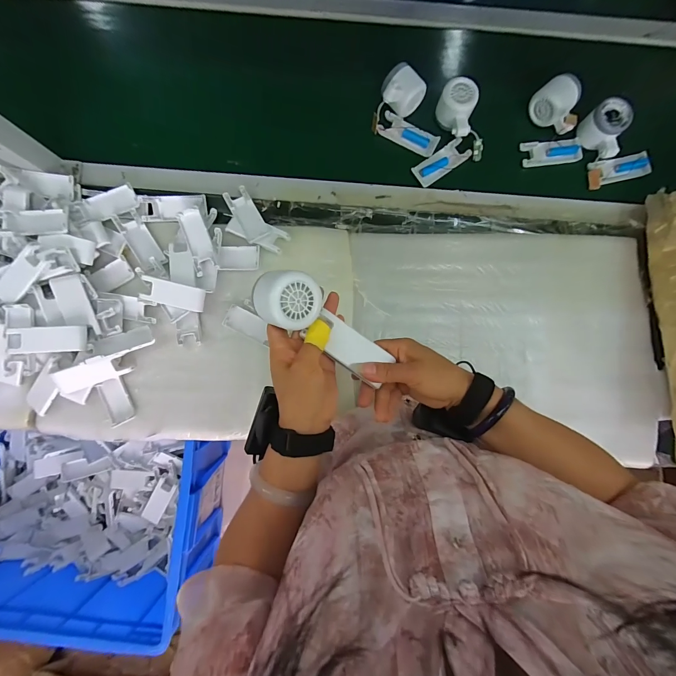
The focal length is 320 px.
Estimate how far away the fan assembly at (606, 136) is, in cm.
54.5
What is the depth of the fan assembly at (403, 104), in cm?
53.7
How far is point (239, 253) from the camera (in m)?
0.518
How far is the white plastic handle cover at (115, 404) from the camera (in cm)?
51.6
